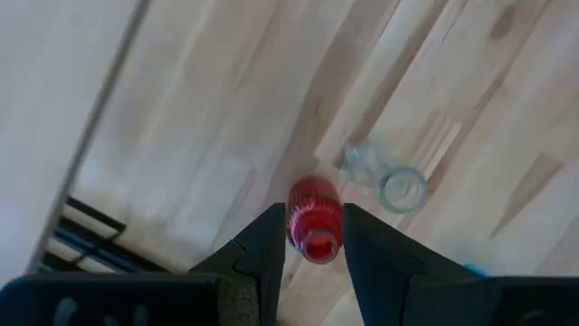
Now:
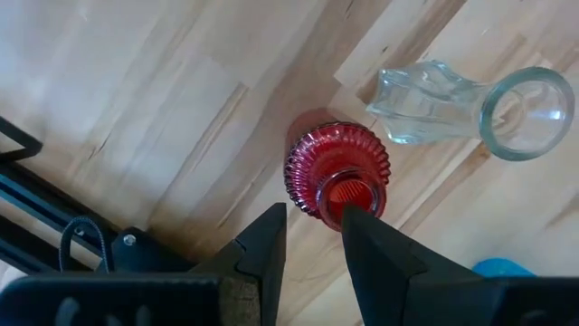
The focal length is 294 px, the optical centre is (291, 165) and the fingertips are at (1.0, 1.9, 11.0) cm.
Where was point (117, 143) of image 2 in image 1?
[173, 221]
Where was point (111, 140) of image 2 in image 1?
[169, 219]
